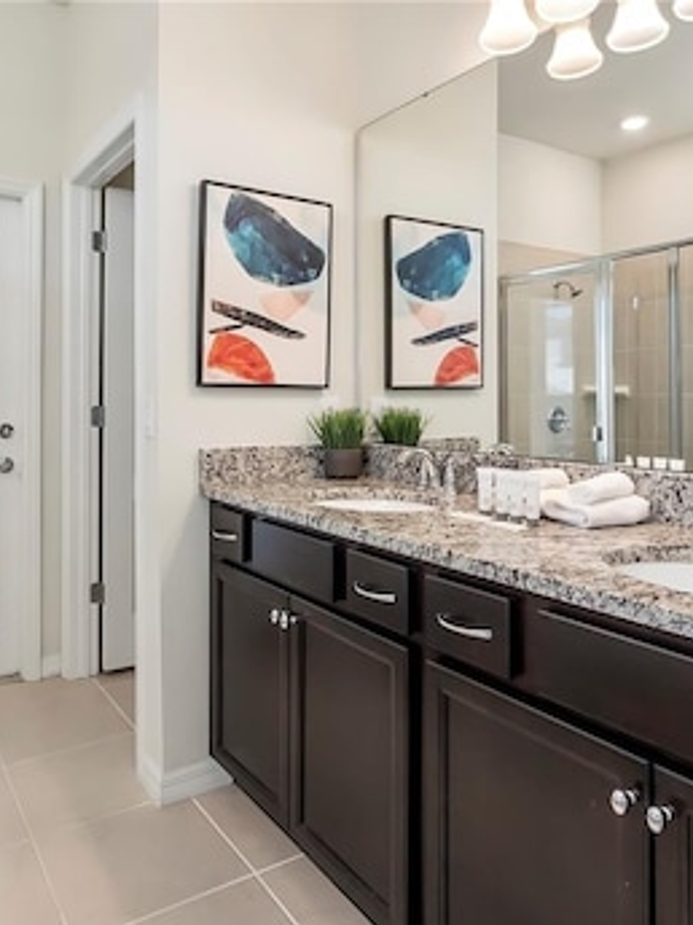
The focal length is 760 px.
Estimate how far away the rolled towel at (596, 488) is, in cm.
158.4
